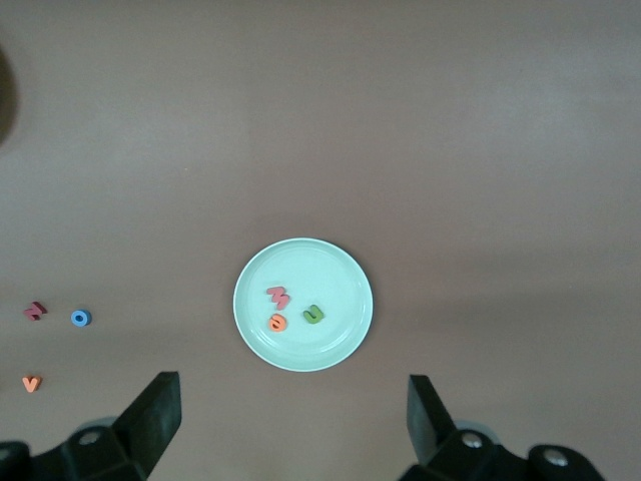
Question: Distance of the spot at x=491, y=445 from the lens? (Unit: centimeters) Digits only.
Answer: 10.3

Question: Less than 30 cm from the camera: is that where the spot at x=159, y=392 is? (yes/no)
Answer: yes

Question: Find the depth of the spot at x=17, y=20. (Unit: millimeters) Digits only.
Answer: 523

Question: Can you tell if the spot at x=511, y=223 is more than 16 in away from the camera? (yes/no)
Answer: yes

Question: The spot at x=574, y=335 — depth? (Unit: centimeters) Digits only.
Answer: 57.5

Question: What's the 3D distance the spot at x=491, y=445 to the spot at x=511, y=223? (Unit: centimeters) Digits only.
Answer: 50.9

